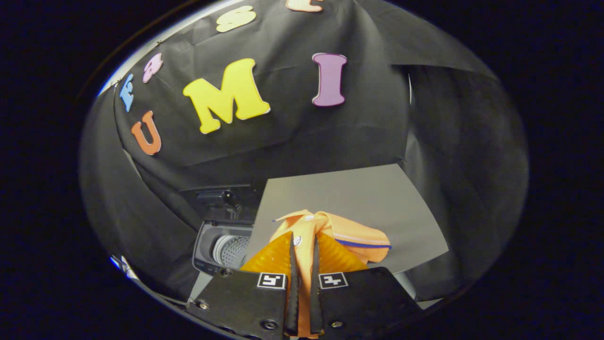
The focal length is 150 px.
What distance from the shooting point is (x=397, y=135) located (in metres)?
0.594

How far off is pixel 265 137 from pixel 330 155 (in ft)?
1.083

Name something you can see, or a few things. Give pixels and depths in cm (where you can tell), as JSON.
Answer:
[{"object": "orange shirt", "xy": [331, 231]}, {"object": "grey table", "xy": [377, 193], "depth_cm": 30.4}]

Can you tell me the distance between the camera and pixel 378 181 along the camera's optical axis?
0.337 m

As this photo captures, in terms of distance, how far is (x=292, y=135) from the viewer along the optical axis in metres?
0.667

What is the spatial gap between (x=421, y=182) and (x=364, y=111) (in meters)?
0.477

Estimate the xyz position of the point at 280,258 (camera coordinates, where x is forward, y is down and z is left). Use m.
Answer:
(0.089, 0.070, 0.018)

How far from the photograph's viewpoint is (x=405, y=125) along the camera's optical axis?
0.553m

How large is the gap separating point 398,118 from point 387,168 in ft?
1.202

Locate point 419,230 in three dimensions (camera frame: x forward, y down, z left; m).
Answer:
(0.201, 0.125, -0.211)

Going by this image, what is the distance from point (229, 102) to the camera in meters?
0.502

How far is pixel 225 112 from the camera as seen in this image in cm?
53.2

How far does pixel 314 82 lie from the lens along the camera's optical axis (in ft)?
1.637

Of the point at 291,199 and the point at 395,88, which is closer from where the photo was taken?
the point at 291,199

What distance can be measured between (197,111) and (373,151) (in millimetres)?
862

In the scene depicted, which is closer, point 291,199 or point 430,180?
point 291,199

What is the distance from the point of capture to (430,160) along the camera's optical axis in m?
0.496

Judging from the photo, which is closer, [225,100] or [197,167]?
[225,100]
